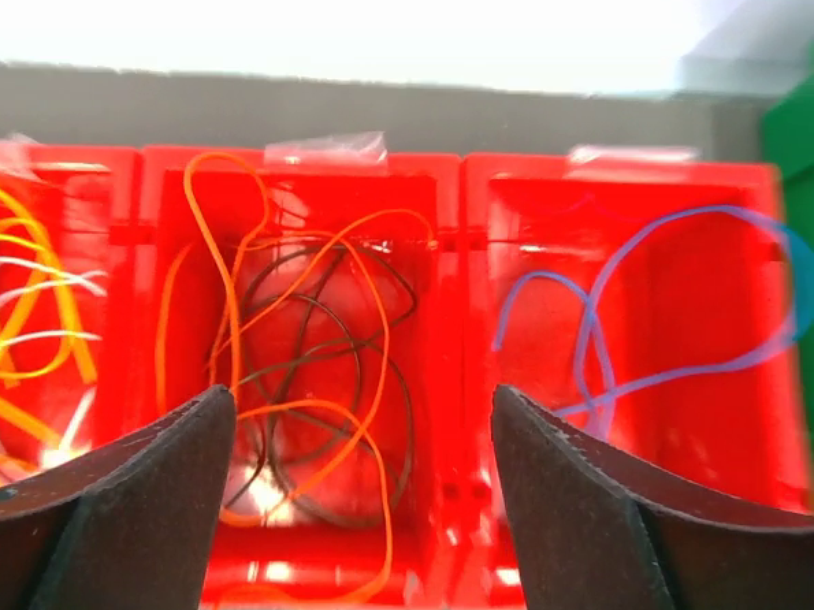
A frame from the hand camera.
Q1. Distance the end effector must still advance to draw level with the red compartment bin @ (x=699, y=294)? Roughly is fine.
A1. The red compartment bin @ (x=699, y=294) is 8 cm ahead.

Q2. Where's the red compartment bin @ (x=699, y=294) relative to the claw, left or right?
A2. Right for the red compartment bin @ (x=699, y=294).

